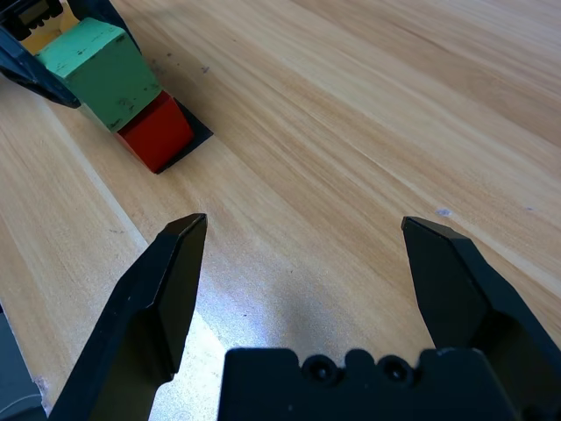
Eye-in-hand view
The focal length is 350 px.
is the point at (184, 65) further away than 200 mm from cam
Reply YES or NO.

YES

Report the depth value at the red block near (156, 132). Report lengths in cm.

22.4 cm

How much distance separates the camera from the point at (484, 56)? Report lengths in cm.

24.8 cm

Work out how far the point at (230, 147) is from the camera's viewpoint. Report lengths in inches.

9.7 in

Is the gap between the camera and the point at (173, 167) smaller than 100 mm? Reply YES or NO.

NO

